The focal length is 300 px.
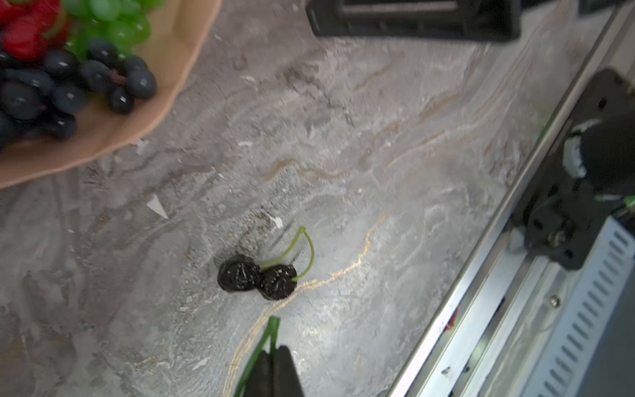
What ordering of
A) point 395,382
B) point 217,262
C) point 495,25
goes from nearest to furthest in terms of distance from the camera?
point 495,25
point 217,262
point 395,382

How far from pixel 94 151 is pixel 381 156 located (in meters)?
0.219

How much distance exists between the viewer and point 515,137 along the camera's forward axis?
321 millimetres

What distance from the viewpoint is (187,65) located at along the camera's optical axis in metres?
0.186

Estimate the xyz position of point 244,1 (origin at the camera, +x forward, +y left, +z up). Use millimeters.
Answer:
(261, 66, 165)

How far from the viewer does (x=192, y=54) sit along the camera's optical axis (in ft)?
0.613

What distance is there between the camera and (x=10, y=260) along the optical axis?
18.3 cm

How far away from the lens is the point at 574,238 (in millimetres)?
309

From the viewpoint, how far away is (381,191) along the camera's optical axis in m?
0.272

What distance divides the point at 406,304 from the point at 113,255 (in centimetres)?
23.1

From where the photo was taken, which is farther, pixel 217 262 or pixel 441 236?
pixel 441 236

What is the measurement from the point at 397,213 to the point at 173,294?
0.190 metres

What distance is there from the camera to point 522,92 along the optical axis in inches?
13.06

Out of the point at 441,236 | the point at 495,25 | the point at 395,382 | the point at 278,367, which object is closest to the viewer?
the point at 278,367

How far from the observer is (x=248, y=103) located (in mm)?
249

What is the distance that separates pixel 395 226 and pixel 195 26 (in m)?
0.210

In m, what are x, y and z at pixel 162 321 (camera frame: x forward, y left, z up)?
(0.207, 0.113, -0.083)

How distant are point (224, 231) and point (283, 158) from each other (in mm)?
74

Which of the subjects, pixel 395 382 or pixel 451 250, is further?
pixel 451 250

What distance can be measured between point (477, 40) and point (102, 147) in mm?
193

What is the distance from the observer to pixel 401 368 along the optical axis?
0.257 metres

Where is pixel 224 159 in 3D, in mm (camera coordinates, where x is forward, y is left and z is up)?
(236, 76, 29)
